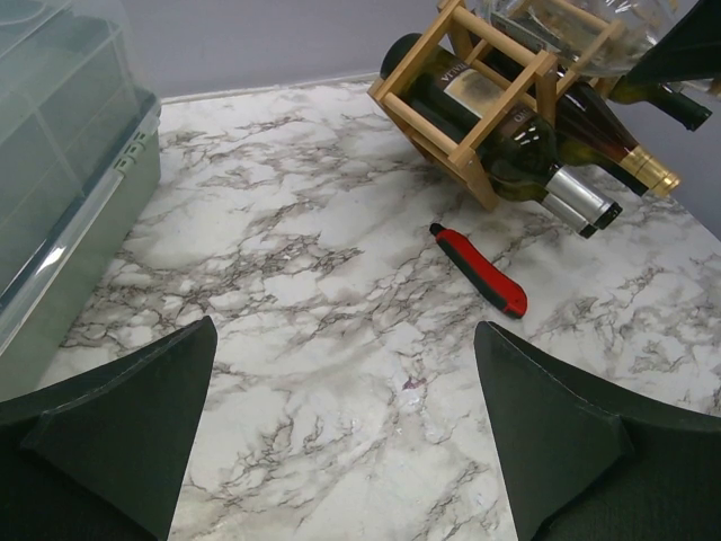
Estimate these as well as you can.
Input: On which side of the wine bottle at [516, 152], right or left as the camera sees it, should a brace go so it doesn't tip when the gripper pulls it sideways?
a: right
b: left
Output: b
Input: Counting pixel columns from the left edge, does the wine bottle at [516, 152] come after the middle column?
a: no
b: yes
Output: b
